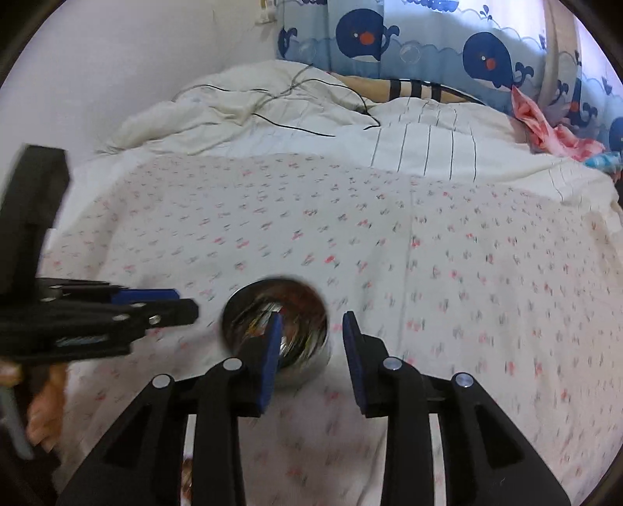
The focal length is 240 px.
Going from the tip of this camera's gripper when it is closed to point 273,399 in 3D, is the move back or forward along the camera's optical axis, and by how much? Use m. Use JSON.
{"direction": "forward", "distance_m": 0.048}

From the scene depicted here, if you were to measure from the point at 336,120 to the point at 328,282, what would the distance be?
0.509 meters

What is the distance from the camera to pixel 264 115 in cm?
60.1

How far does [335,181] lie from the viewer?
0.386m

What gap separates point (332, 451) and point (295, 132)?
615 mm

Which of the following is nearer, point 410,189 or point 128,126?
point 410,189

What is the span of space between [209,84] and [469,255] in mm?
848

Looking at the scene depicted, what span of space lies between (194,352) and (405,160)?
0.475 meters

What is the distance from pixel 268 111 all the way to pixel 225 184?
34.5cm

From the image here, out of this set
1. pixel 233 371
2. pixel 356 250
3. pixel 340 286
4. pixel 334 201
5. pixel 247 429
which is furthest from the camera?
pixel 334 201

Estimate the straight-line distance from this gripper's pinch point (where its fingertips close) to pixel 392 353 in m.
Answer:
0.105

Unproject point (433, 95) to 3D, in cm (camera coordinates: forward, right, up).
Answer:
(60.1, 41.5, 56.9)

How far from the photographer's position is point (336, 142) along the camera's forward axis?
0.466 meters

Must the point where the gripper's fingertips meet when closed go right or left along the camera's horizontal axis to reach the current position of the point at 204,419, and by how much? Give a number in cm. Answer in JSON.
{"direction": "left", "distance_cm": 3.2}

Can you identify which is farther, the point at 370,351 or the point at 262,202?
the point at 262,202

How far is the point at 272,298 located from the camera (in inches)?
8.94

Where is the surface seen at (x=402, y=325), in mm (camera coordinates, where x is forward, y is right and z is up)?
(212, 86, -61)

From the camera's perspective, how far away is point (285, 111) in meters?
0.595

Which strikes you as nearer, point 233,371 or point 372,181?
point 233,371

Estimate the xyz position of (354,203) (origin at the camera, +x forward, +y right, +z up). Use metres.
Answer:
(0.341, 0.062, 0.085)

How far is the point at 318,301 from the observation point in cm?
20.4

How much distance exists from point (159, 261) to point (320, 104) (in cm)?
63.8

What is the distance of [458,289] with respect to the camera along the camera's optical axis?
22.9 centimetres

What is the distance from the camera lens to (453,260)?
255mm

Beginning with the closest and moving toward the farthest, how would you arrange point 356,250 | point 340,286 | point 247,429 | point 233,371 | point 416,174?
point 233,371 < point 247,429 < point 340,286 < point 356,250 < point 416,174

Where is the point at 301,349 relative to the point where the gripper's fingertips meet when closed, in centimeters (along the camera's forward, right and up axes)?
(5.7, -1.0, -3.5)

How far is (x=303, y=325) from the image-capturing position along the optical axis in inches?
8.23
